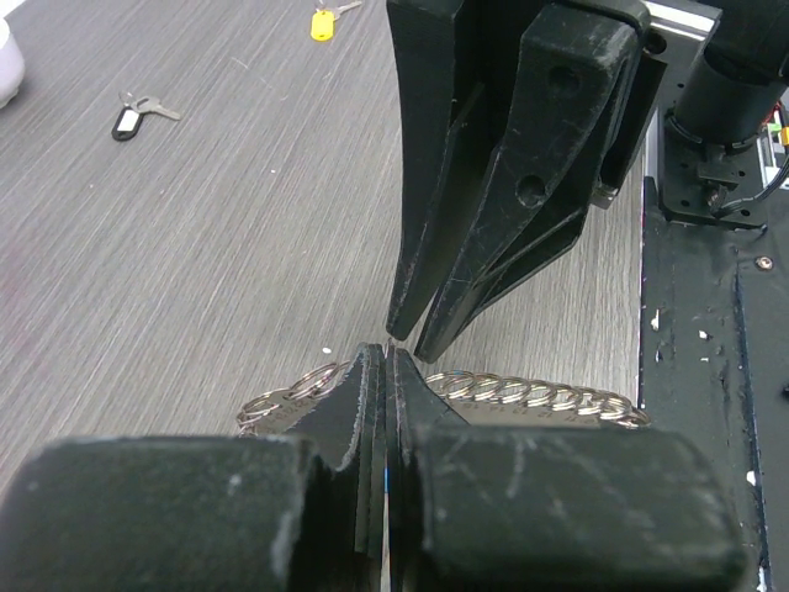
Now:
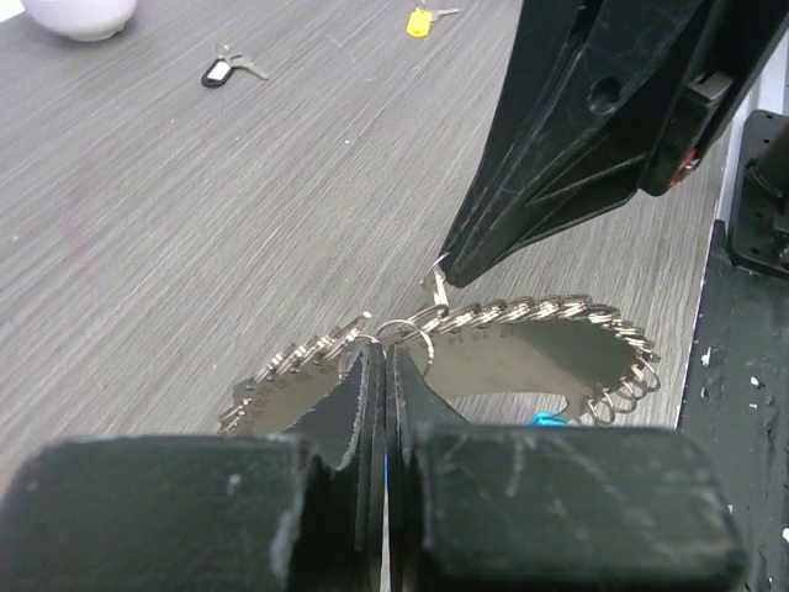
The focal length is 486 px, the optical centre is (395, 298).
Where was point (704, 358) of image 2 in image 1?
[654, 322]
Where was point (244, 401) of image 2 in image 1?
hidden
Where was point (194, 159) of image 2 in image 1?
[122, 223]
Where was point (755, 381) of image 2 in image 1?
[703, 334]
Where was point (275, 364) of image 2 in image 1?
hidden
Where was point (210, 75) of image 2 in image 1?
[120, 128]
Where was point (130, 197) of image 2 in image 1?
[65, 279]
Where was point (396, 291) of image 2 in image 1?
[350, 320]
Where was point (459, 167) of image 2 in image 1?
[389, 174]
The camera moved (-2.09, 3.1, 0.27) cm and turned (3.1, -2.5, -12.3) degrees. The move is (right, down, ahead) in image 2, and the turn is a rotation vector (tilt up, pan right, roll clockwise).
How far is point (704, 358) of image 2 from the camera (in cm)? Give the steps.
In image 1: (654, 322)
Lens distortion: small
With the camera's turn undone = (654, 322) rotated by (-3.1, 2.5, 12.3) degrees = (669, 408)
Shift in y = 408 - 358 = 50 px
Pixels from centre = 408 - 298 = 110 px
Depth = (focal length * move down - pixels from centre * move ahead) / shift = (486 * 3.1 - 110 * 0.27) / 50 = (1506.6 - 29.7) / 50 = 1476.9 / 50 = 29.5 cm
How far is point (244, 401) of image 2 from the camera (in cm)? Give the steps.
In image 1: hidden, so can't triangulate
Estimated depth: about 17.7 cm
